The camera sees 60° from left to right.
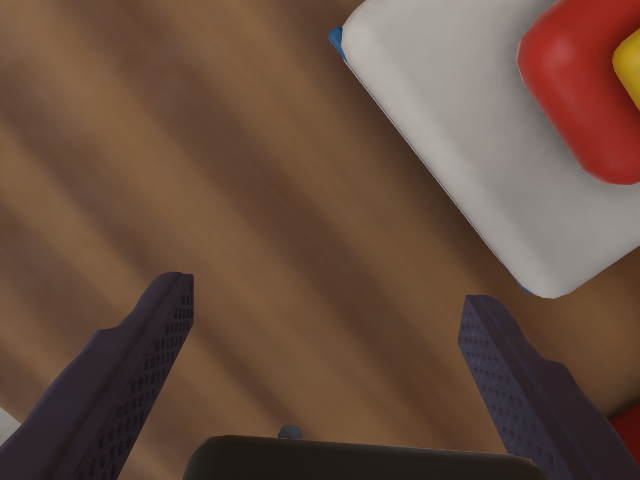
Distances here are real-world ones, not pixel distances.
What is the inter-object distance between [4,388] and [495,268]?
0.253m

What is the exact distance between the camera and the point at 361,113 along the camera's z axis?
0.238m

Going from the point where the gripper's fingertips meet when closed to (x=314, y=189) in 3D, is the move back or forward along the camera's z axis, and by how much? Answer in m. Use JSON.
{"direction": "forward", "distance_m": 0.081}

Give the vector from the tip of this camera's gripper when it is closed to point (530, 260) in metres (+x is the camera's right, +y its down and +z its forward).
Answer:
(0.073, -0.014, 0.030)

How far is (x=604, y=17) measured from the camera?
14.4 cm

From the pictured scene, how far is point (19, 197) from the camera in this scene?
249 millimetres

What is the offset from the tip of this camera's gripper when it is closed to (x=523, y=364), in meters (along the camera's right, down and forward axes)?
(0.044, 0.008, -0.041)

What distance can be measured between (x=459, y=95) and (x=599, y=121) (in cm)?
4.3

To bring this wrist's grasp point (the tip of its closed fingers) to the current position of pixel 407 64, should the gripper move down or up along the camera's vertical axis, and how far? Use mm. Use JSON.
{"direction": "up", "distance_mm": 76}

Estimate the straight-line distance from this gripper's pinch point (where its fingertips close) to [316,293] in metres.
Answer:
0.098

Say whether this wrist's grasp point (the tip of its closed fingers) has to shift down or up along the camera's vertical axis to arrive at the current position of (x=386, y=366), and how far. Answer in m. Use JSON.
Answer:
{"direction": "down", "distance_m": 0.043}

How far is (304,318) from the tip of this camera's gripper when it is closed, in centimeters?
10.4

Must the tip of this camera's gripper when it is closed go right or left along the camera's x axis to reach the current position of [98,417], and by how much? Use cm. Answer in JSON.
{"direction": "left", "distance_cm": 4.2}

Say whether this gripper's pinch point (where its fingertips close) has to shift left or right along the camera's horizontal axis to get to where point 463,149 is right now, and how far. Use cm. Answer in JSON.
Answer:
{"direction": "right", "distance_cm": 4.5}

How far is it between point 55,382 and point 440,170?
136 mm

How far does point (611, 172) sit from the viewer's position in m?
0.162

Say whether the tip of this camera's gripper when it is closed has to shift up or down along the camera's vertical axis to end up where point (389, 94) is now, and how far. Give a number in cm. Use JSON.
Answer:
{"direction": "up", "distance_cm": 6.9}

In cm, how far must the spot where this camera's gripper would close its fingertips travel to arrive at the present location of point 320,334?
10.8

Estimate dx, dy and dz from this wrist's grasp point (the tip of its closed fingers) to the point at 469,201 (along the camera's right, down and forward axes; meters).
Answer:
(0.050, -0.034, 0.026)

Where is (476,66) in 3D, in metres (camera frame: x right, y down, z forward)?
(0.050, -0.055, 0.174)
